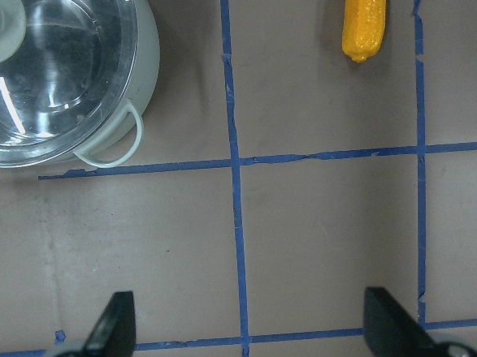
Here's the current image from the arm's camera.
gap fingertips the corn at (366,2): 0.381 meters
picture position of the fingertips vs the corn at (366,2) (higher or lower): lower
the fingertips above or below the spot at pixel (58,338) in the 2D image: above
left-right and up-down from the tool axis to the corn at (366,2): 0.149 meters to the right, then 0.209 meters up
